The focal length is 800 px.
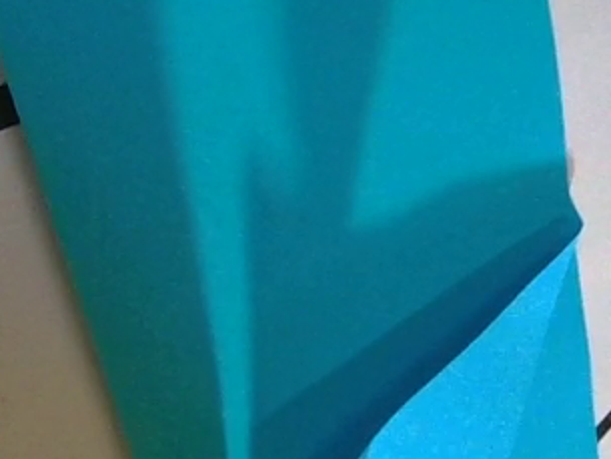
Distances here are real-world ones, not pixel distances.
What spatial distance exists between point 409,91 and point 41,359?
0.209 feet

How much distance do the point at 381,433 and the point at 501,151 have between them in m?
0.051

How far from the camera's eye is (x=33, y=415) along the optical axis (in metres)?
0.080

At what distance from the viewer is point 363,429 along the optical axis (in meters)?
0.110

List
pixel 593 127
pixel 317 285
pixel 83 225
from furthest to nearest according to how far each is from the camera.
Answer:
pixel 593 127
pixel 317 285
pixel 83 225

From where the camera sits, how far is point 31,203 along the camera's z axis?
78 millimetres

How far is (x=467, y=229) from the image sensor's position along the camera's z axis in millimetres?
127

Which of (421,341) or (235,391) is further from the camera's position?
(421,341)

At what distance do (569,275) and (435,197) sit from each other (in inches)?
1.69

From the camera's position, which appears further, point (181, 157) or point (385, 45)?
point (385, 45)

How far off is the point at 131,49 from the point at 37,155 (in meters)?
0.015

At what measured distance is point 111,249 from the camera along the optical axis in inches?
3.27

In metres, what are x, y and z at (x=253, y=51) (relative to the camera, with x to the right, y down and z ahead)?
(-0.006, -0.021, 0.094)

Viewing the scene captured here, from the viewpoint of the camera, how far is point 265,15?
0.095 metres

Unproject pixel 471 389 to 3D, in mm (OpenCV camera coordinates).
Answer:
(27, 26, 128)

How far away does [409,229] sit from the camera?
4.60 inches

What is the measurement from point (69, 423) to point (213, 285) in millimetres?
22

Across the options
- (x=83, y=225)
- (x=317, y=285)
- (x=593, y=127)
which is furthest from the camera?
(x=593, y=127)

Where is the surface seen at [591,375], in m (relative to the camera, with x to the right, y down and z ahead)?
(0.057, 0.029, 0.159)

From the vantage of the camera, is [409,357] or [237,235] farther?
[409,357]

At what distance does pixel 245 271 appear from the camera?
0.096 m

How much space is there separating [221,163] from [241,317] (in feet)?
0.061

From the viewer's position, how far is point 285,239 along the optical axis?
10.0 centimetres
